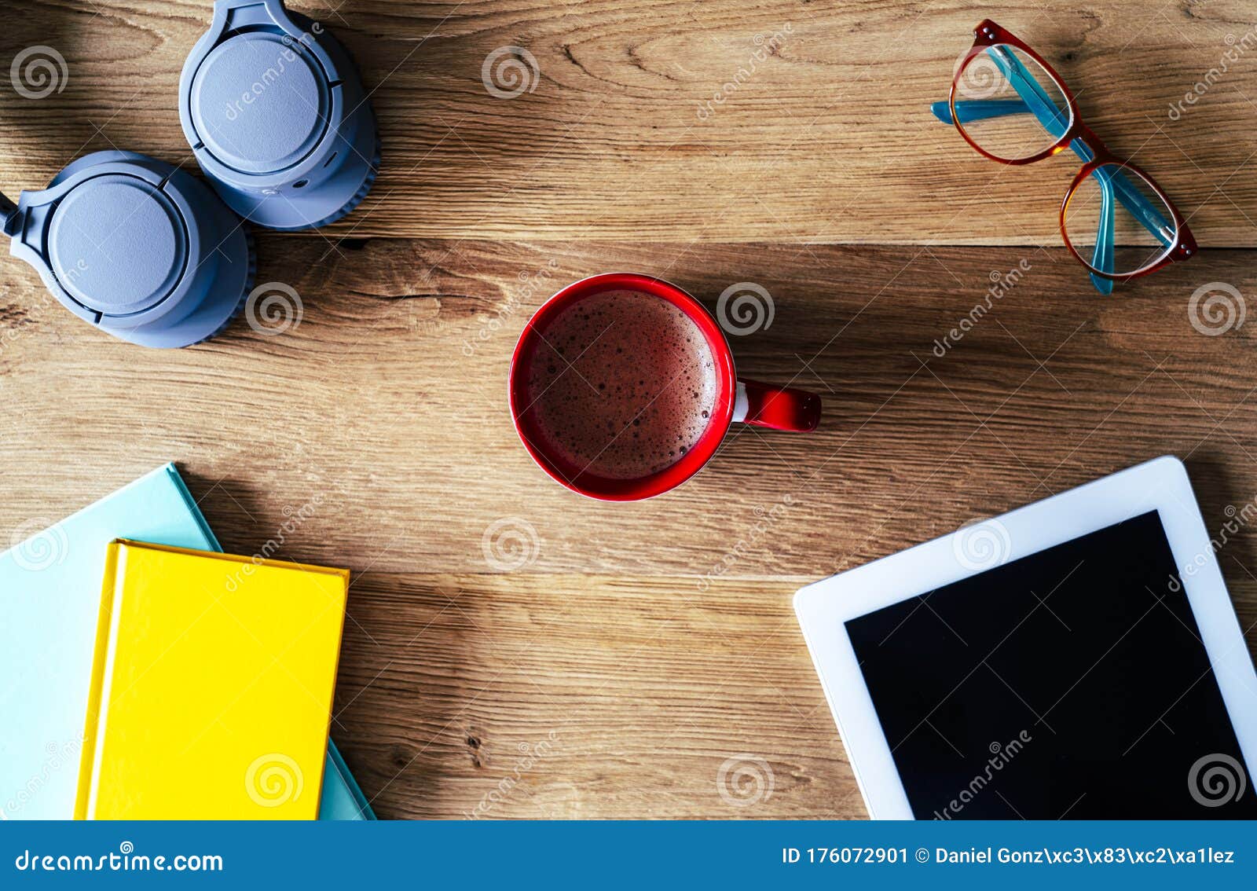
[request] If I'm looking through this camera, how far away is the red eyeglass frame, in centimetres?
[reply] It's roughly 46.0 cm from the lens.
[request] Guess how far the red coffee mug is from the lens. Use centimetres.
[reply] I'd say 42.6 cm.
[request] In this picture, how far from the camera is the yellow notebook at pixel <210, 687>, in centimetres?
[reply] It's about 46.5 cm away.
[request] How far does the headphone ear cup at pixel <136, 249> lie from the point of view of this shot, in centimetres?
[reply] Approximately 43.2 cm.
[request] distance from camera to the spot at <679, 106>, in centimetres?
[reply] Approximately 47.1 cm.
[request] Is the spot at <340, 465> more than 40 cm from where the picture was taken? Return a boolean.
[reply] True
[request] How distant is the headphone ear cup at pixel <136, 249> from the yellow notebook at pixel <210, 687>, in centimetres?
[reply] About 18.5 cm apart.
